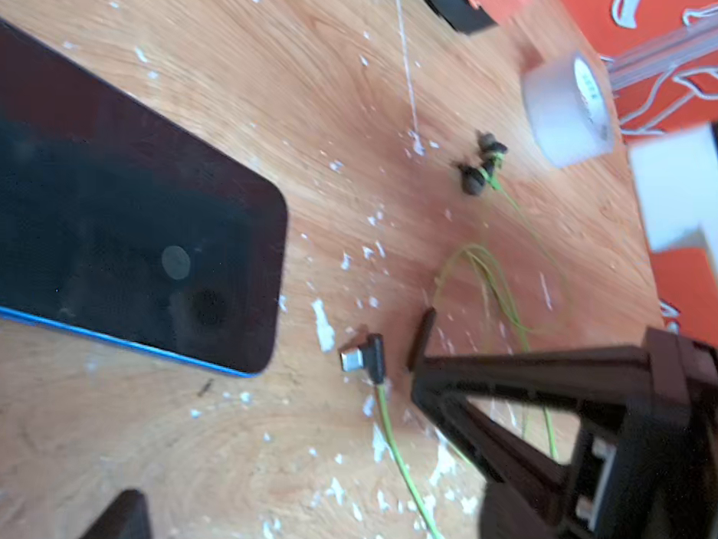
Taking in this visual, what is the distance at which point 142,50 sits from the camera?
6.63 inches

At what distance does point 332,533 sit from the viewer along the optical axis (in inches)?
7.64

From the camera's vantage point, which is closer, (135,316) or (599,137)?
(135,316)

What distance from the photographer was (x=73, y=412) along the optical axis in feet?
0.433

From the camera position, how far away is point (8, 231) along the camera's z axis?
123 millimetres

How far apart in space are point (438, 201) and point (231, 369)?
7.00 inches

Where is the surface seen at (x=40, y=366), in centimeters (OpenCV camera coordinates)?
(-8.2, 2.3, 12.7)

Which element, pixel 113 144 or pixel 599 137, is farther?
pixel 599 137

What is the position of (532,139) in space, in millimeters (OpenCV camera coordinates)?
(149, -107, 460)

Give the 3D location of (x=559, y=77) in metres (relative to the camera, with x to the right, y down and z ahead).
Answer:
(0.172, -0.158, 0.457)

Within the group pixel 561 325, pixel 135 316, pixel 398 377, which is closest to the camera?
pixel 135 316

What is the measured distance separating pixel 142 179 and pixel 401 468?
0.155 metres

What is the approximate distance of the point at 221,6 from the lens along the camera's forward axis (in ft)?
0.658

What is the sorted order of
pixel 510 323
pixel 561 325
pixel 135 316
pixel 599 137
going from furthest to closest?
pixel 599 137 > pixel 561 325 > pixel 510 323 > pixel 135 316

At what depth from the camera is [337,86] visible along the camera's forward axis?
0.827 ft

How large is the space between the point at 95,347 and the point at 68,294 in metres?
0.016

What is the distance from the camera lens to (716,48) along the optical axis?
79.3cm

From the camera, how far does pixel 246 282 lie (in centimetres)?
17.8

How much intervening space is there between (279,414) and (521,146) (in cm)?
32.8

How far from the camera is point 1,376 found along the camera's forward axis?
0.120 metres

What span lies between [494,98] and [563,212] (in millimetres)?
121

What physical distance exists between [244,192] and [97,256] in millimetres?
60

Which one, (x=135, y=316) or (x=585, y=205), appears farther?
(x=585, y=205)
